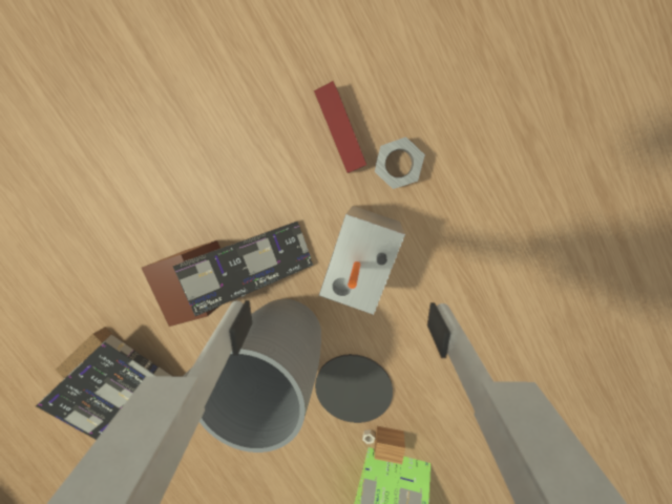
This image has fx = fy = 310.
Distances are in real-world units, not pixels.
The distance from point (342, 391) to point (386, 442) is 7 cm.
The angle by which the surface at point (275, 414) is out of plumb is 1 deg.
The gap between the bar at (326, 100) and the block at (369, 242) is 3 cm.
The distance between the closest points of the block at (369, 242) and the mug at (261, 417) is 4 cm.
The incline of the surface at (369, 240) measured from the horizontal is 0 deg.
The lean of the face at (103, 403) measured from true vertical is 77 deg.
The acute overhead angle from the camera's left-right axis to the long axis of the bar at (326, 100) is 67 deg.
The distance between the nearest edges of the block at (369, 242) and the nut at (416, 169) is 3 cm.
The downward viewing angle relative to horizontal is 74 deg.
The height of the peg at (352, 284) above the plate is 5 cm.
